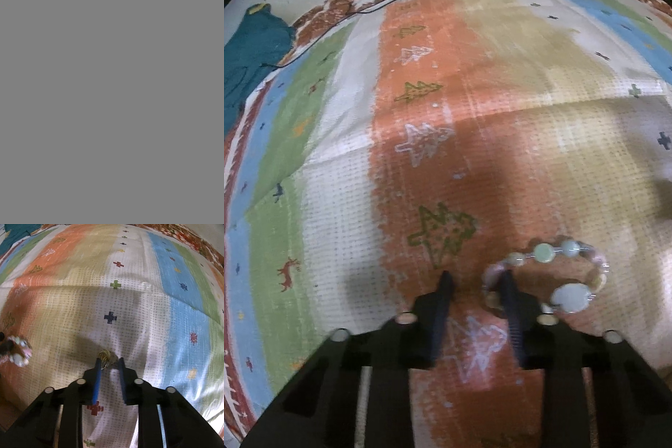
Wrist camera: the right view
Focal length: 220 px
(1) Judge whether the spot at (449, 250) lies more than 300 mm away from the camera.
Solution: no
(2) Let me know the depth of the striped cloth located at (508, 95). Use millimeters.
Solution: It's roughly 143 mm from the lens.
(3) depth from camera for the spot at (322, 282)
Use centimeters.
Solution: About 13.4 cm.
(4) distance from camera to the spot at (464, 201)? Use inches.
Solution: 5.1 in or so.
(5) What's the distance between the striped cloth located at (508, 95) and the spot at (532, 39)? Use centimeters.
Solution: ~10.5 cm
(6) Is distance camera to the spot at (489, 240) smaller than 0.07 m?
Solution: no
